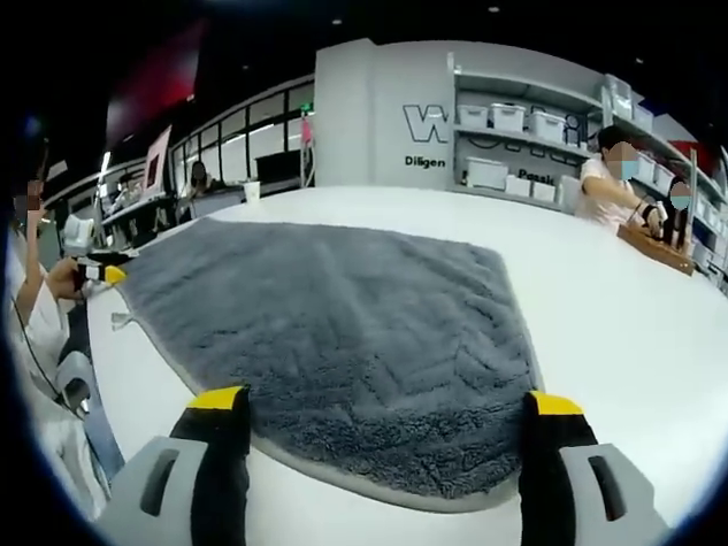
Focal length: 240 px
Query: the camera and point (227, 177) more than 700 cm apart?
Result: no
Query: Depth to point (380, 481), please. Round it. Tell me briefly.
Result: Depth: 7 cm.
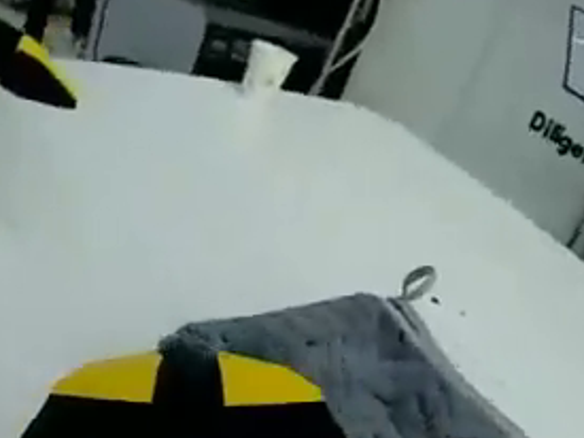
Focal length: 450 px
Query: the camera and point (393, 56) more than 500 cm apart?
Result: no
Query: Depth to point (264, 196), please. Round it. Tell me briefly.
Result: Depth: 42 cm.
